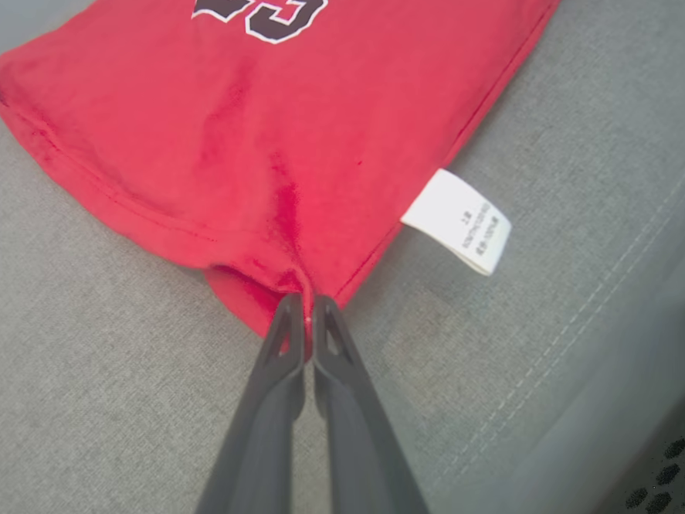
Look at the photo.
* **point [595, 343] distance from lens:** 0.157 m
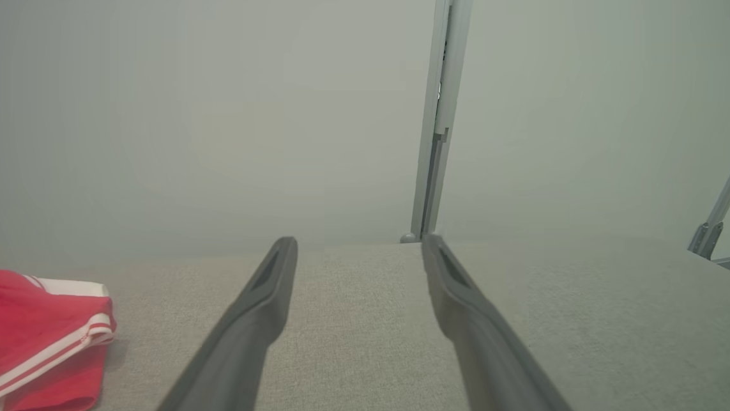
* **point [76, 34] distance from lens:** 0.489 m
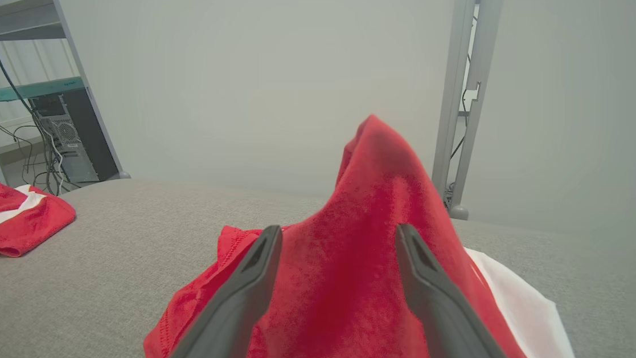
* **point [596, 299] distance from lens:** 0.200 m
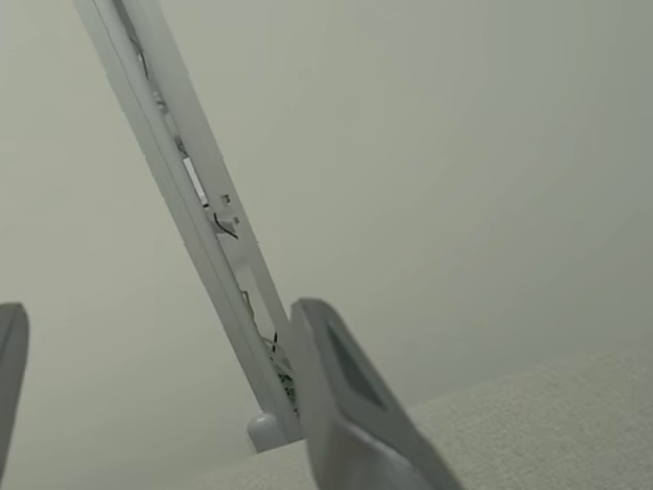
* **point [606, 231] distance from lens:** 0.729 m
